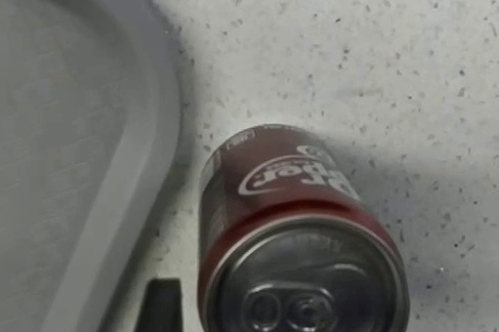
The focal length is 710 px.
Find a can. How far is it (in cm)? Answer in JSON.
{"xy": [300, 263], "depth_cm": 18.1}
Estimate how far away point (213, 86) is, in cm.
26.7
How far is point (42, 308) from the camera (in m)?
0.291
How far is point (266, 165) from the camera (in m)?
0.217
